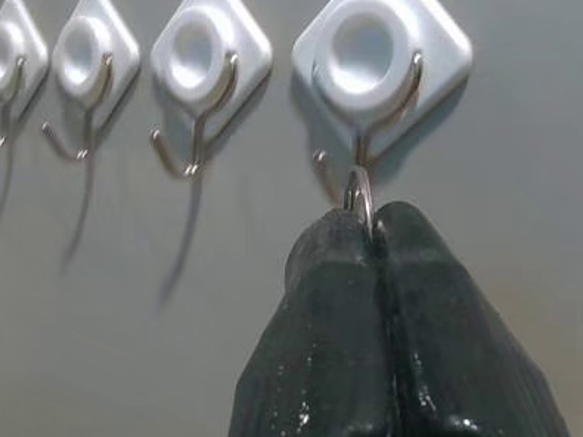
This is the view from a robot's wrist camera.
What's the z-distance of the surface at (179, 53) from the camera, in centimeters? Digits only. 19.5
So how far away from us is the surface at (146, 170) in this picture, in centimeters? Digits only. 22.0
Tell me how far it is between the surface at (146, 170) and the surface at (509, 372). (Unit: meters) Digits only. 0.179
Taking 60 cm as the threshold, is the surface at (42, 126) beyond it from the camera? no
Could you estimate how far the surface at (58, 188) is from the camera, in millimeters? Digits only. 259
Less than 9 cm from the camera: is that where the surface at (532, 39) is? no
